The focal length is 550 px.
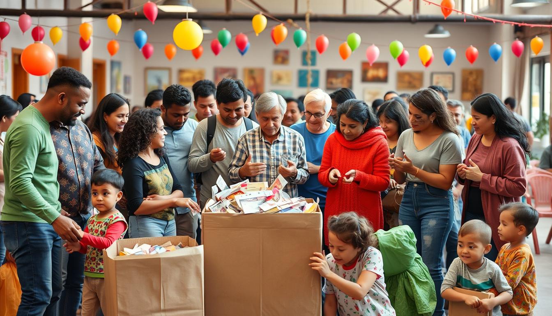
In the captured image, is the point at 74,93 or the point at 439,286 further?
the point at 439,286

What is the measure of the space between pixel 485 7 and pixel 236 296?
1127cm

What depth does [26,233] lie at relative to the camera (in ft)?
8.56

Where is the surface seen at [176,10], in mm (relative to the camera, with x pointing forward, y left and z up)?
(7945, 1436, 2117)

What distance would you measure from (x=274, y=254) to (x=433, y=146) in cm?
144

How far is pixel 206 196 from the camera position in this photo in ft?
11.6

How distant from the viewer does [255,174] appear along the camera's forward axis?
120 inches

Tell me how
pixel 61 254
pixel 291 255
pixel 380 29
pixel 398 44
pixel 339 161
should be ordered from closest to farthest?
pixel 291 255
pixel 61 254
pixel 339 161
pixel 398 44
pixel 380 29

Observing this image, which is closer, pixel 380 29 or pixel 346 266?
pixel 346 266

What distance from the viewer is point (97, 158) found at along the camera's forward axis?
3051mm

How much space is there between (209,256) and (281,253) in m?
0.31

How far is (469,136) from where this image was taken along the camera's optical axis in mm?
5117

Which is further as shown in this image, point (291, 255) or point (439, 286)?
point (439, 286)

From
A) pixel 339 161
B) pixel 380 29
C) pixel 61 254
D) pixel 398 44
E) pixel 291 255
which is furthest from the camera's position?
pixel 380 29

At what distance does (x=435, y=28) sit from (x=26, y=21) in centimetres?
760

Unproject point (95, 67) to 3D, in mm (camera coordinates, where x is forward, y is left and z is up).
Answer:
(11898, 3898, 1955)

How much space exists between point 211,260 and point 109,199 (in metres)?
0.77

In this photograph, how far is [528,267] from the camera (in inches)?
111

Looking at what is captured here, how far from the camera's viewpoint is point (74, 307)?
9.92 feet

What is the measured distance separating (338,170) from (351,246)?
30.1 inches

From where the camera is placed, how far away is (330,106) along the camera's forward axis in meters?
3.56

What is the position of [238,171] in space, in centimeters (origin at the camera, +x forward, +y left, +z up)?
(314, 21, -8)

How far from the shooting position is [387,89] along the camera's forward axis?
13133 millimetres
